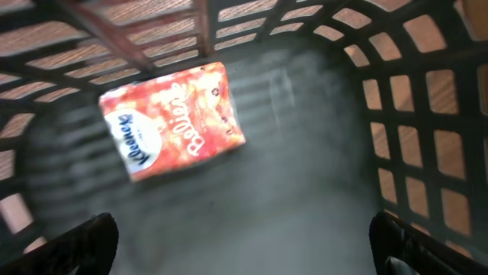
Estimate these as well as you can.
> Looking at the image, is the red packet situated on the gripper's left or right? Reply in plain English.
Pretty sure it's left.
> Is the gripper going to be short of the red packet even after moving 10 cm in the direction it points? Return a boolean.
false
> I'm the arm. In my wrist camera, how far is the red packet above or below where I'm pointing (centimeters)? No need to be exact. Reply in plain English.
A correction of 2 cm up.
